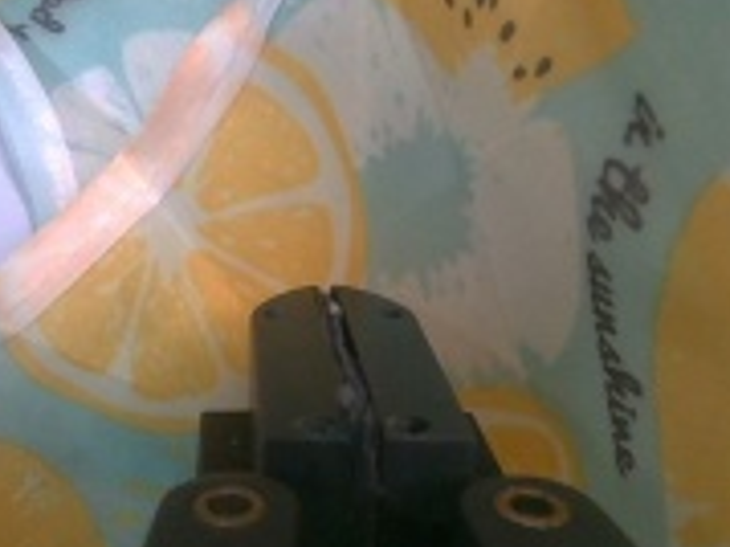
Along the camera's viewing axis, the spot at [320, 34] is 0.12 meters out.
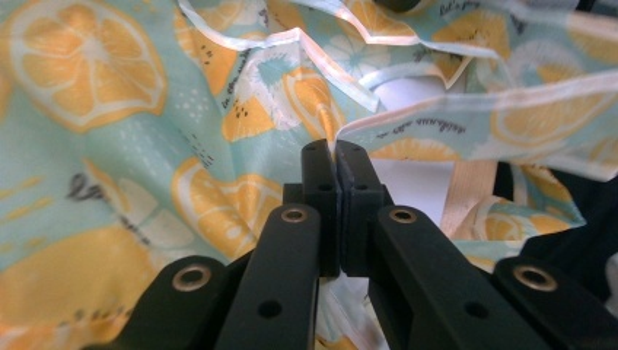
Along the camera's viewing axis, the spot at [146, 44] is 0.17 meters out.
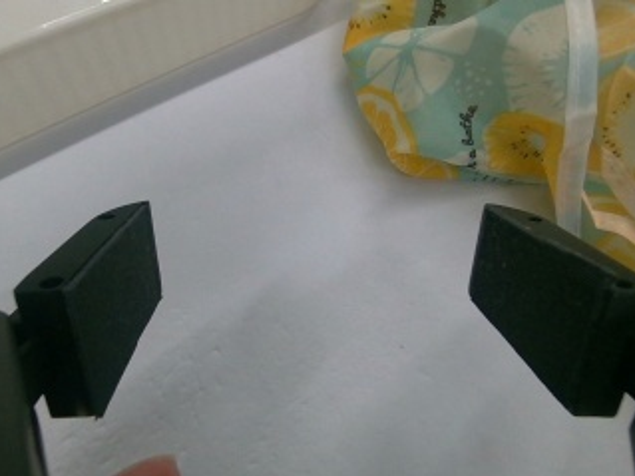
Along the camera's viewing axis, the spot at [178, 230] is 0.15 meters out.
